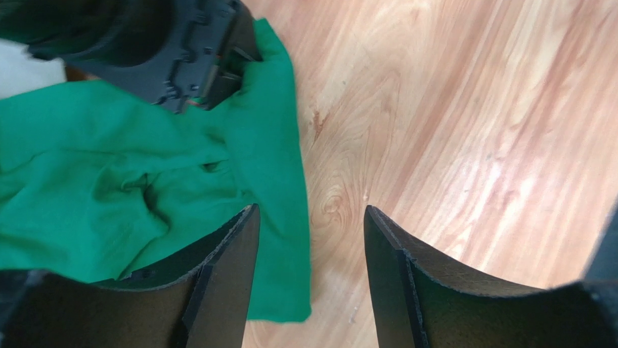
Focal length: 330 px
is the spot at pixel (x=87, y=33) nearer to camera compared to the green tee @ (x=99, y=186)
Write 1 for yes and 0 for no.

1

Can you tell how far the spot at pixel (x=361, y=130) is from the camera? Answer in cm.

24.9cm

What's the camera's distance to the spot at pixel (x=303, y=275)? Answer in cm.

23.9cm

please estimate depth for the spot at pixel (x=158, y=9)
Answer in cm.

14.8cm

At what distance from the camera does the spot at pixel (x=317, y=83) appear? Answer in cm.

26.1cm

